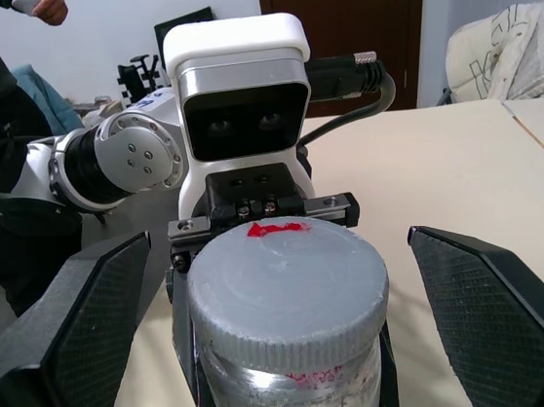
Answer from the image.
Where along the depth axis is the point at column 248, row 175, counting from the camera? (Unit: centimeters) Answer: 15.1 cm.
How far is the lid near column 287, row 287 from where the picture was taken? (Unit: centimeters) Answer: 8.3 cm.
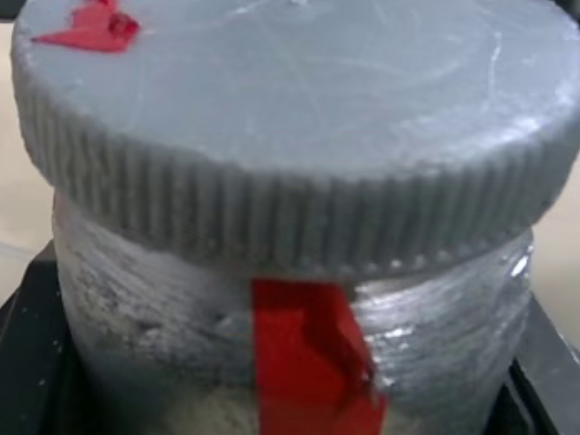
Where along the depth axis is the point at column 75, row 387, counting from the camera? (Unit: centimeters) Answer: 6.5 cm.
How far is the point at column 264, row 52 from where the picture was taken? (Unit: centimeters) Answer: 5.6 cm.
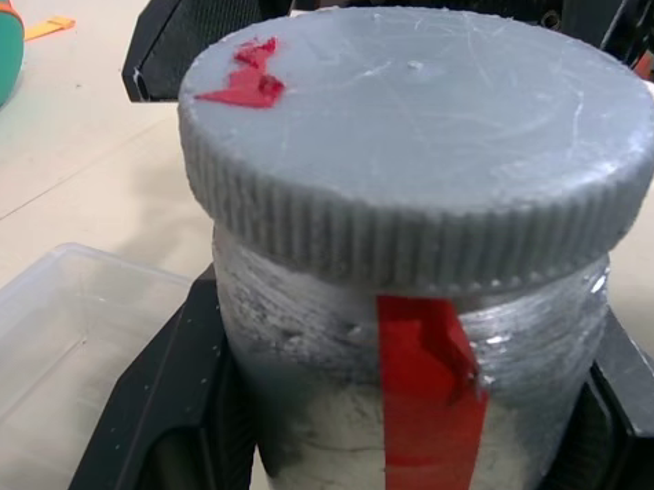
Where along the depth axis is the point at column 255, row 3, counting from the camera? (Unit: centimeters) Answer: 13.7 cm.
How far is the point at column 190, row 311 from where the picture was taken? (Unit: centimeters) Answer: 7.3 cm.
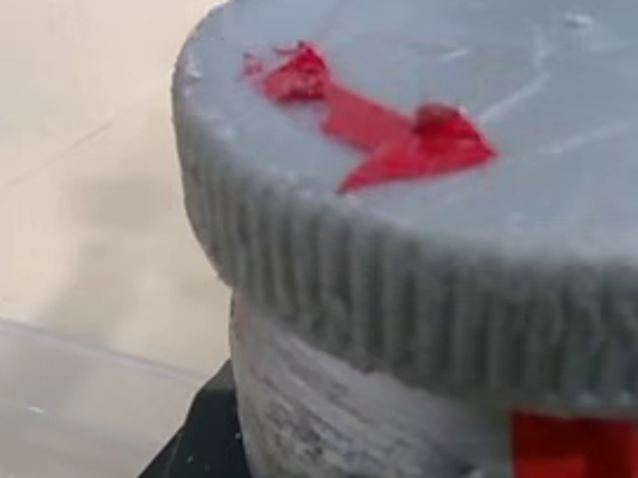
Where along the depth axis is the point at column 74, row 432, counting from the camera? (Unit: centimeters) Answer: 26.0 cm.
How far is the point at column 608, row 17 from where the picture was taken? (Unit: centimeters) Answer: 6.2 cm.
